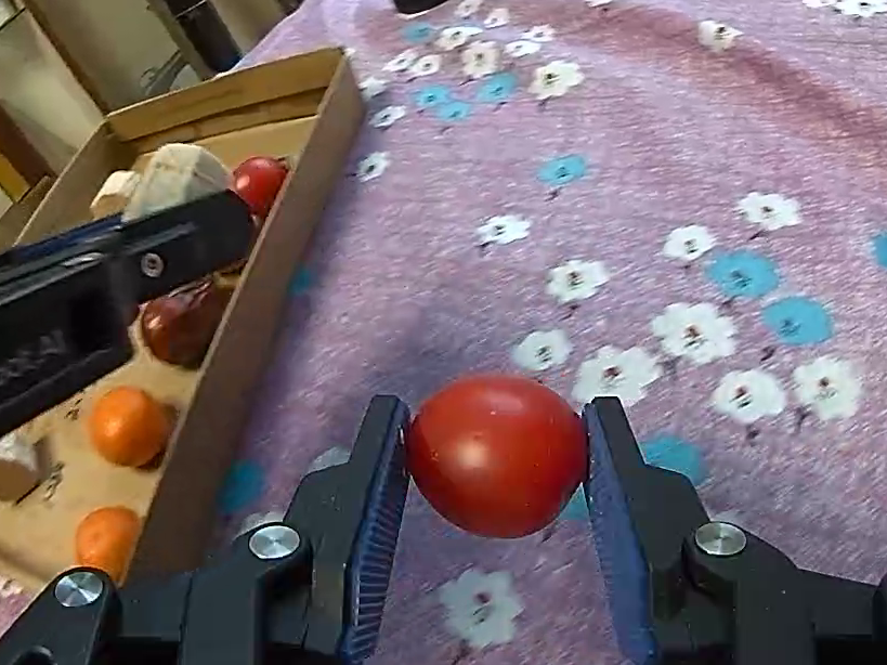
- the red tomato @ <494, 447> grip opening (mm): 30
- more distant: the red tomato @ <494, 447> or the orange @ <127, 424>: orange
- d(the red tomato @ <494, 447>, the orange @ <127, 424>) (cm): 18.8
